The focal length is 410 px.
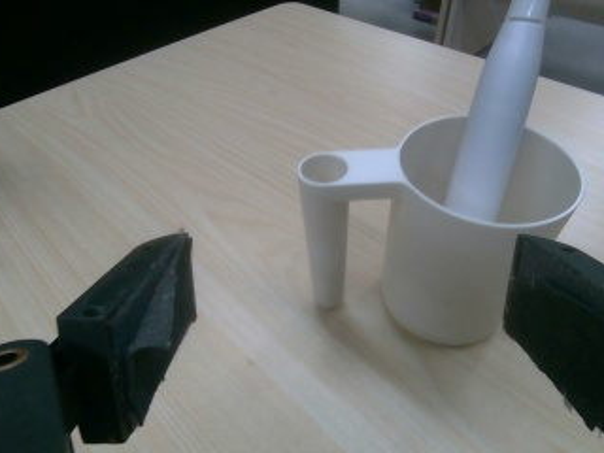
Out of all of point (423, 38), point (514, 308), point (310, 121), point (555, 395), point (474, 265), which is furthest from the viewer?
point (423, 38)

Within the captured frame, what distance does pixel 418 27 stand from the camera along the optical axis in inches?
85.61

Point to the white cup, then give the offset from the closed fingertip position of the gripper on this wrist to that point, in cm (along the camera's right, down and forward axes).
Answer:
(469,255), offset (5.4, 0.5, 4.7)

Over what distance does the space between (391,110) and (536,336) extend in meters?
0.33

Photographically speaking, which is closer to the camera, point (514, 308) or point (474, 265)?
point (514, 308)

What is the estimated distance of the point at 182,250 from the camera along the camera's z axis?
3.62 inches

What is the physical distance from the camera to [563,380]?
79 mm

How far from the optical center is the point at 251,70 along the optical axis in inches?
17.71

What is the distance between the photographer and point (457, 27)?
64.04 inches

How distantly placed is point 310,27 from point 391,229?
42.2 cm

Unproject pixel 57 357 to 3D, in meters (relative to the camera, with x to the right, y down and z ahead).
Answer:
(-0.039, 0.021, 0.065)

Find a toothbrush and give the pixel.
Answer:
[497, 114]

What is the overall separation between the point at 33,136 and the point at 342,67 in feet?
1.03

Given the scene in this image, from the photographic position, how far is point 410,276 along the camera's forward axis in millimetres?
192

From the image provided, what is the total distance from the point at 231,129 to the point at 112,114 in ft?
0.41

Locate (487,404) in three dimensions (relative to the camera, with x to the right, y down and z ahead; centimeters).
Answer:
(9.1, 8.7, 19.8)

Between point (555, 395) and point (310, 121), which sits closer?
point (555, 395)

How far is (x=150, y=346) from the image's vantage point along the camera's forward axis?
0.249ft

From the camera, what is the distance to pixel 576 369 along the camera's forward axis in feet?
0.25
